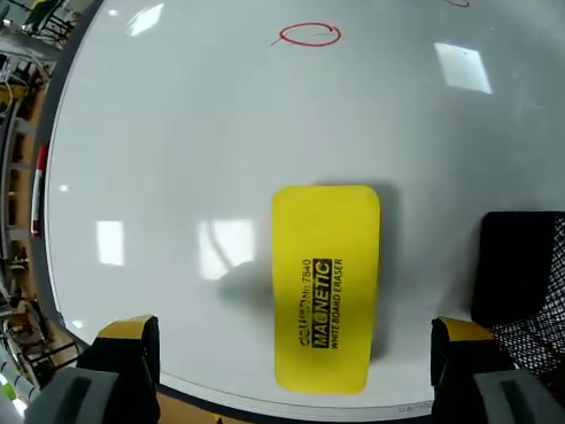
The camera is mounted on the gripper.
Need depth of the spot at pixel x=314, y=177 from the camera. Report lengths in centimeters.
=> 13.3 cm.
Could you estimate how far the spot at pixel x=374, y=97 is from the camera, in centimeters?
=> 12.4 cm.
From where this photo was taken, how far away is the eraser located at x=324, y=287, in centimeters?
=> 10.4 cm.
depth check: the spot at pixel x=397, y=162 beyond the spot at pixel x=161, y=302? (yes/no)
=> No.
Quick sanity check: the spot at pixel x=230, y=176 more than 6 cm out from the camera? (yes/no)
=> Yes.
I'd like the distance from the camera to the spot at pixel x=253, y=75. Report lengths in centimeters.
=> 14.2 cm.
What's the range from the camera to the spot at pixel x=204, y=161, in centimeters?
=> 14.9 cm.
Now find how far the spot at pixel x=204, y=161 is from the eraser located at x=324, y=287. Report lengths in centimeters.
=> 10.6 cm.
